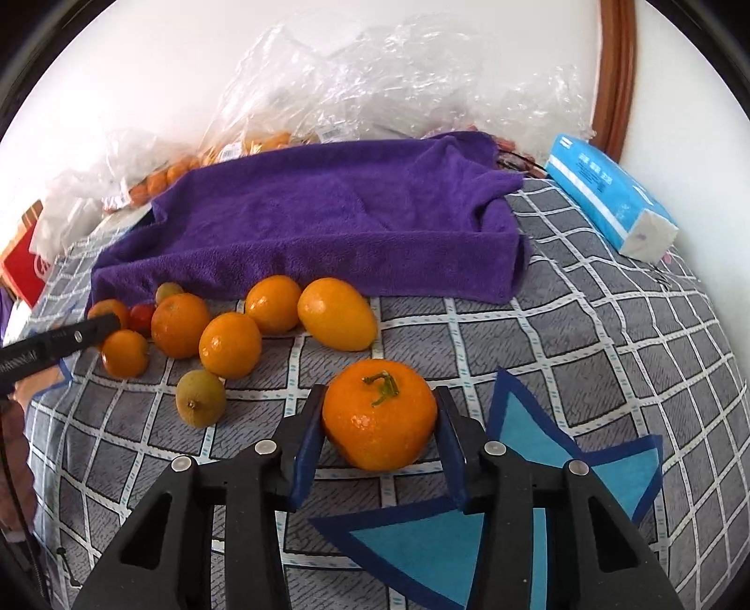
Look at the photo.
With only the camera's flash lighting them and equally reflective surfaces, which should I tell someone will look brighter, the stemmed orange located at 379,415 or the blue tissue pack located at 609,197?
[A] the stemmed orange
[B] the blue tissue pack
A
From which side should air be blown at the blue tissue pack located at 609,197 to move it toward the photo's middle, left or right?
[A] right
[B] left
A
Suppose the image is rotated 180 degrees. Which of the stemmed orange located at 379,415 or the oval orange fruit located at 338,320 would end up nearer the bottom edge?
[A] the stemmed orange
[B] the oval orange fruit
B
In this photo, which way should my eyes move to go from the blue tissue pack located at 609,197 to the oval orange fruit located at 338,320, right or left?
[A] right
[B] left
B
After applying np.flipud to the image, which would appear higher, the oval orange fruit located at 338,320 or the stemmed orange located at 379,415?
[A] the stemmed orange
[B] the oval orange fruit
A
